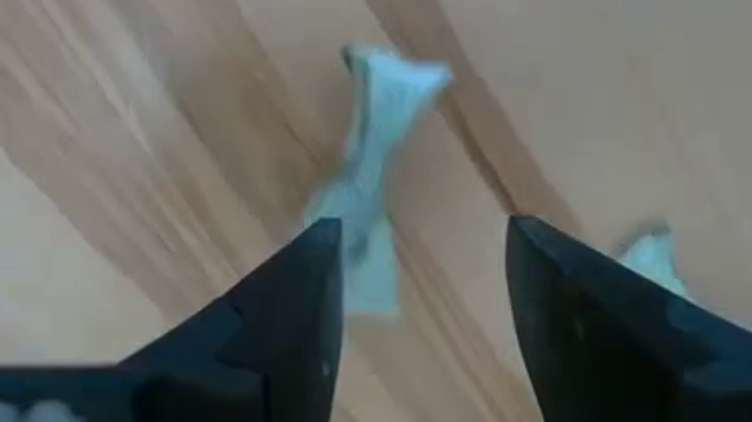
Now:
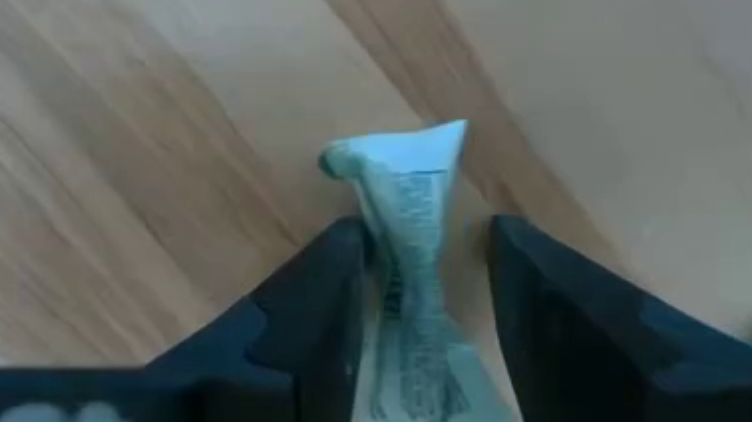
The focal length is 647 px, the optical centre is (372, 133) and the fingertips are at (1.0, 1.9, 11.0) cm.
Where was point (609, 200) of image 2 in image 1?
[538, 128]
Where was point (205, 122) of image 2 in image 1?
[245, 40]
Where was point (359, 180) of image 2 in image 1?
[363, 77]
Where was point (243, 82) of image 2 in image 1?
[275, 12]
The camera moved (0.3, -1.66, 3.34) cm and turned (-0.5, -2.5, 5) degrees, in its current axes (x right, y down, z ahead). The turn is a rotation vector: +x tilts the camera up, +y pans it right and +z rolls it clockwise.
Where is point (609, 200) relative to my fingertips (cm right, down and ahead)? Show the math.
Match in image 1: (538, 128)
Lens distortion: small
With the camera's turn undone = (538, 128) rotated by (0.5, 2.5, -5) degrees = (567, 106)
Parallax in y = 106 − 200 = -94 px
Pixels from centre = 106 − 133 = -27 px
Depth = (focal length × move down − pixels from centre × move ahead) ÷ parallax = (647 × (-1.66) − (-27) × 3.34) ÷ (-94) = (-1074.02 − (-90.18)) ÷ (-94) = -983.84 ÷ (-94) = 10.5 cm
Right of the camera = (x − centre x) × depth ÷ focal length = (609 − 372) × 10.5 ÷ 647 = 3.8 cm
Down from the camera = (y − centre y) × depth ÷ focal length = (200 − 133) × 10.5 ÷ 647 = 1.1 cm
From the fingertips = (right, down, depth) − fingertips = (3.8, 1.1, 10.5) − (1.0, 1.9, 11.0) = (2.8, -0.8, -0.5) cm
Is that point where the fingertips would close? maybe
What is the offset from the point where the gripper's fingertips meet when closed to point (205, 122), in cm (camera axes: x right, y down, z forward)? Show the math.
Match in image 1: (245, 40)
Lens distortion: small
With the camera's turn undone = (245, 40) rotated by (0.5, 2.5, -5) degrees = (266, 45)
Parallax in y = 45 − 122 = -77 px
Pixels from centre = 45 − 133 = -88 px
Depth = (focal length × move down − pixels from centre × move ahead) ÷ parallax = (647 × (-1.66) − (-88) × 3.34) ÷ (-77) = (-1074.02 − (-293.92)) ÷ (-77) = -780.1 ÷ (-77) = 10.1 cm
Right of the camera = (x − centre x) × depth ÷ focal length = (205 − 372) × 10.1 ÷ 647 = -2.6 cm
Down from the camera = (y − centre y) × depth ÷ focal length = (122 − 133) × 10.1 ÷ 647 = -0.2 cm
From the fingertips = (right, down, depth) − fingertips = (-2.6, -0.2, 10.1) − (1.0, 1.9, 11.0) = (-3.6, -2.1, -0.9) cm
Is that point where the fingertips would close? no
